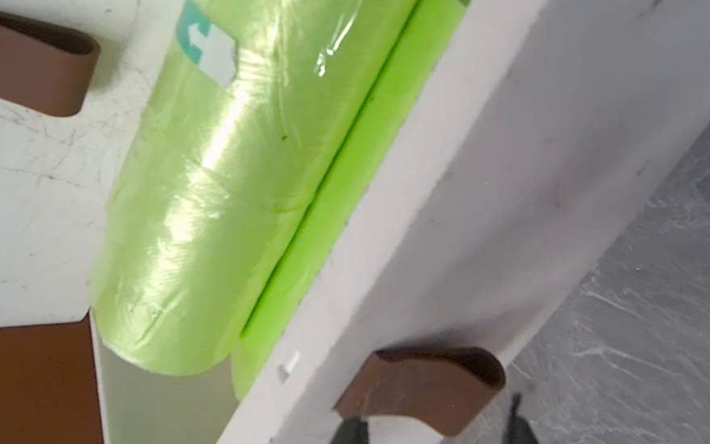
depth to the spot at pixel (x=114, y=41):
187 millimetres
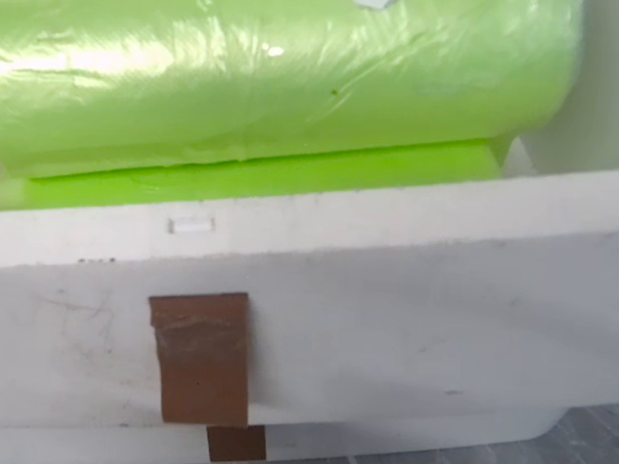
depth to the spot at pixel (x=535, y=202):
118 millimetres
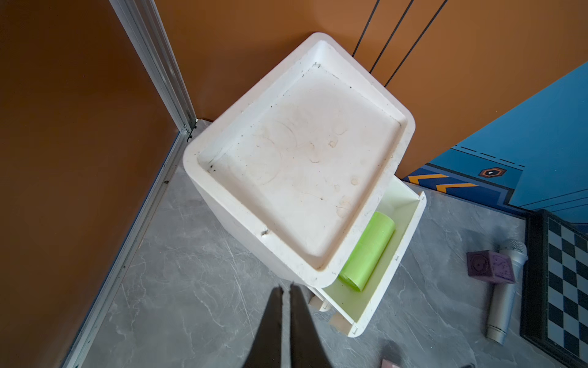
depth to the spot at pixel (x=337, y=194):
254 millimetres
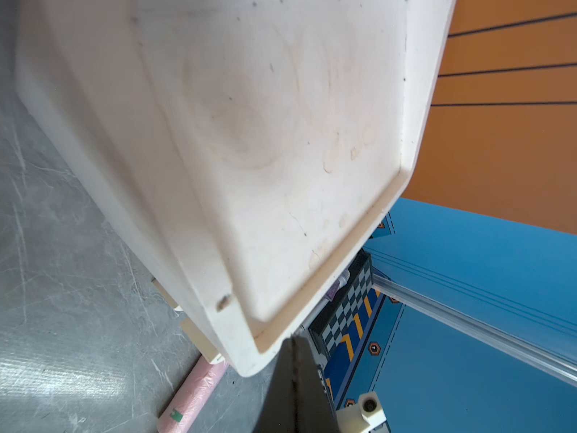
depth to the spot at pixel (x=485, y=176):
323 millimetres
